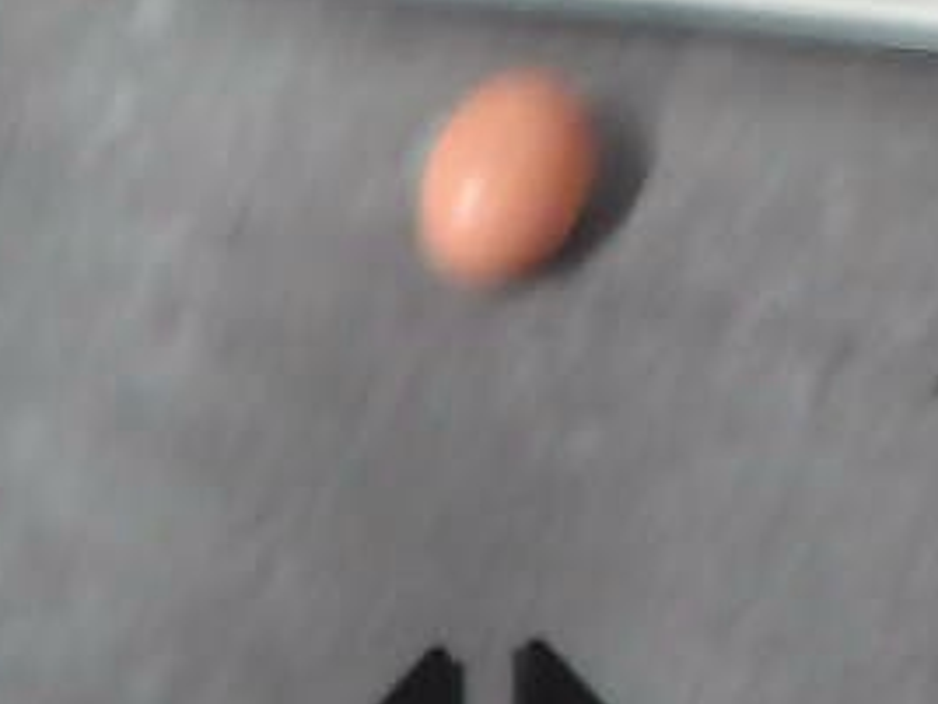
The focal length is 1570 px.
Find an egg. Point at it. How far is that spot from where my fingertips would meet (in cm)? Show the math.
Where the fingertips would meet: at (492, 692), depth ~ 12.3 cm
Egg: at (509, 169), depth ~ 40.2 cm
Forward = object depth - fingertip depth = 40.2 - 12.3 = 27.9 cm
Right of the fingertips ~ 0.7 cm
Down from the fingertips ~ -6.6 cm
Distance = sqrt(forward**2 + right**2 + down**2) = sqrt(27.9**2 + 0.7**2 + (-6.6)**2) = 28.7 cm
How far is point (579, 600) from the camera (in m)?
0.36
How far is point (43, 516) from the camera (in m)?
0.44
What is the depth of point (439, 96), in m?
0.47
